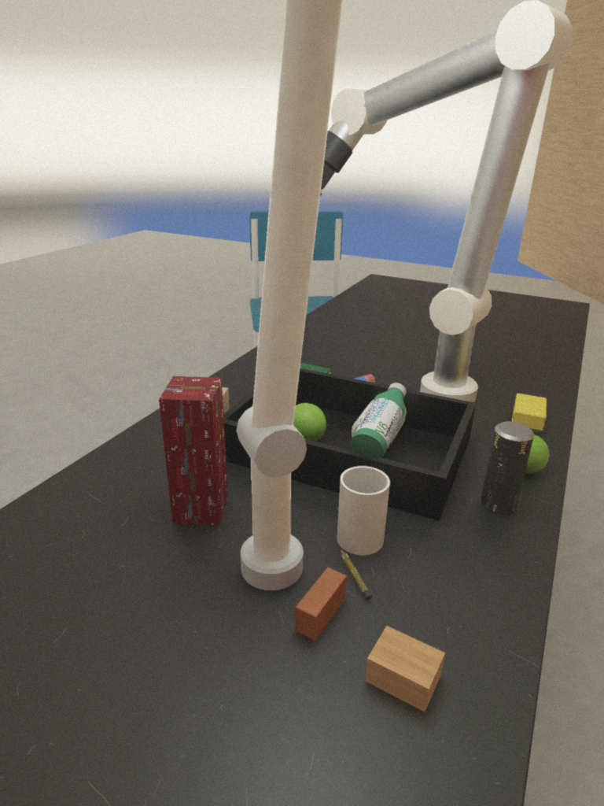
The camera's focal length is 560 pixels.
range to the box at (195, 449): 75.0 cm
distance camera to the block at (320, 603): 63.3 cm
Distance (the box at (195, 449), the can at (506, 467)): 43.8 cm
